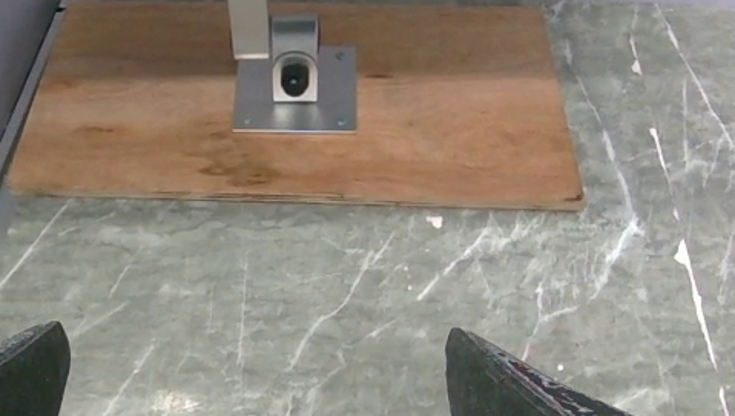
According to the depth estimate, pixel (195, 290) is 45.6 centimetres from the camera.
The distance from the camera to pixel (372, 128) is 54.4 centimetres.
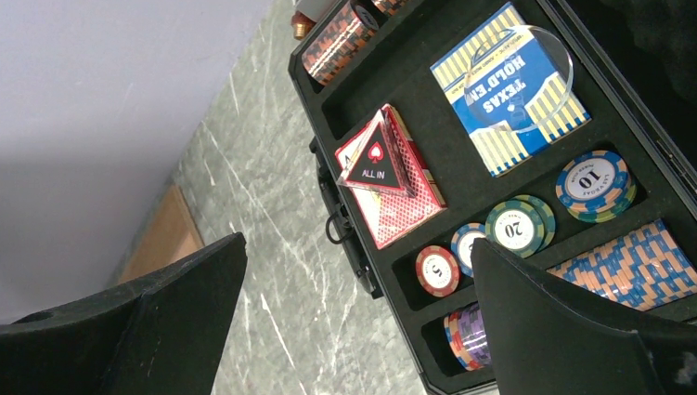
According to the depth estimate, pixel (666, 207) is 19.6 centimetres from the camera.
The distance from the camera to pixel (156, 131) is 58.9 centimetres.
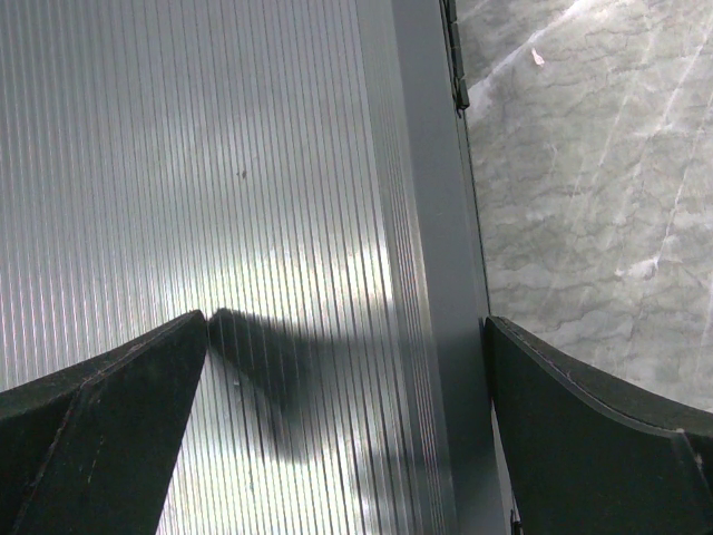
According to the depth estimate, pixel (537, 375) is 10.1 centimetres from the camera.
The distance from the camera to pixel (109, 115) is 16.8 centimetres.
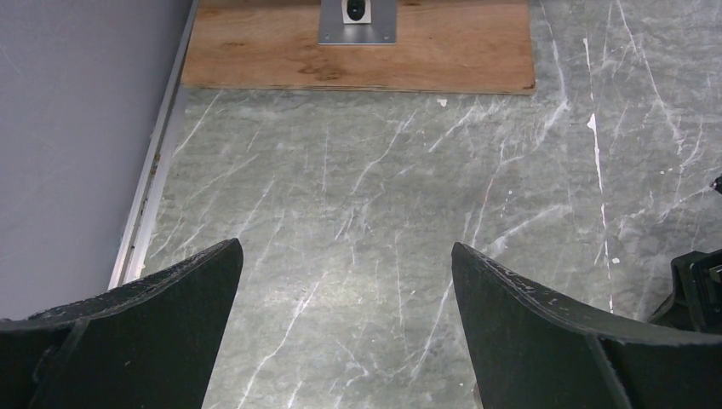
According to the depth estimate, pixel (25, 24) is 31.3 centimetres from the camera.
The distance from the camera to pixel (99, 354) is 6.9 centimetres.
